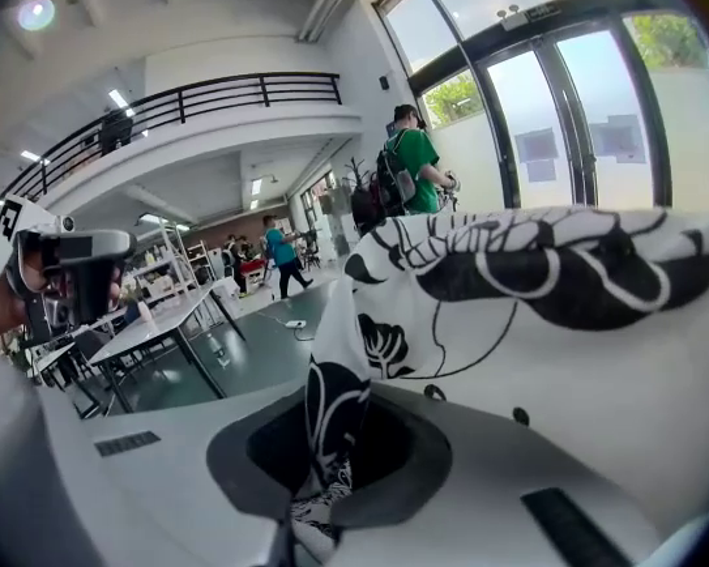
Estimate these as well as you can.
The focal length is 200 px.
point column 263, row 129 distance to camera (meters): 2.15
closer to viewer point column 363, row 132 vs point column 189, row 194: point column 363, row 132
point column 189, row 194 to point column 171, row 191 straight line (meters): 0.57
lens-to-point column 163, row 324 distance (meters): 0.73
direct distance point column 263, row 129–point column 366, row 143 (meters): 1.66
